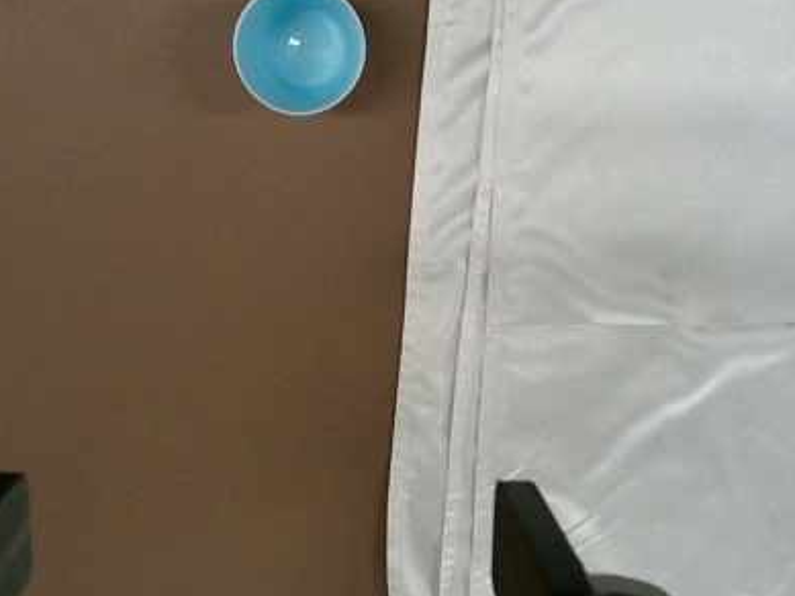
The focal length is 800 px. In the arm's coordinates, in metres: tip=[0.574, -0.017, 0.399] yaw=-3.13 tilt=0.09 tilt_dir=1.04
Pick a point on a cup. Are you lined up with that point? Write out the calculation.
Cup: pixel (301, 50)
Where the gripper would land: (326, 209)
Offset right in the image ≈ -0.015 m
Offset up in the image ≈ 0.110 m
Image right, in the arm's axes = (cos(yaw), sin(yaw)) = (cos(-3.13), sin(-3.13)) = (-1.000, -0.012)
Image up, in the arm's axes = (-sin(yaw), cos(yaw)) = (0.012, -1.000)
Move = offset right × image right + offset up × image up = -0.015 × (-1.000, -0.012) + 0.110 × (0.012, -1.000) = (0.016, -0.110) m
Goal = tip + move = (0.574, -0.017) + (0.016, -0.110) = (0.590, -0.127) m
Distance to move = √(0.016² + (-0.110)²) = 0.111 m
Lined up (within 0.02 m)? 0.111 ≥ 0.02, so no
